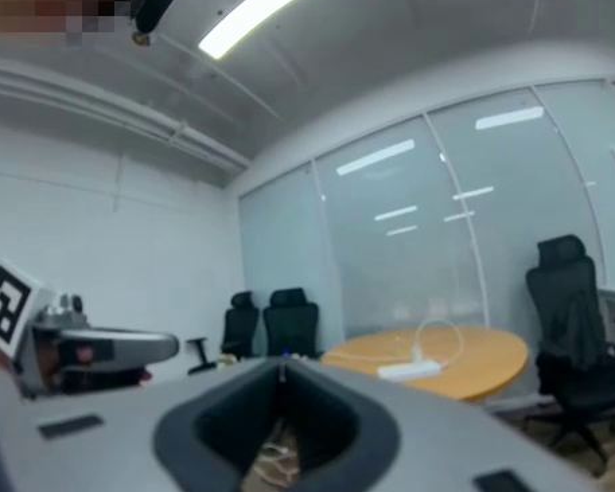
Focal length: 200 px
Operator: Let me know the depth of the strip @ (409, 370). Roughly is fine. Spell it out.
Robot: two feet
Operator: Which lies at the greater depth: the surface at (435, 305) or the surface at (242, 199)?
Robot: the surface at (242, 199)
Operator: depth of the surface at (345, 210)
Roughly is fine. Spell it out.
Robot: six feet
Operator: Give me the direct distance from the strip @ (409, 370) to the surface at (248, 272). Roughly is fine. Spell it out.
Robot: six feet
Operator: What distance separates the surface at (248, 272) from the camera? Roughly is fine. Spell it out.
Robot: seven feet
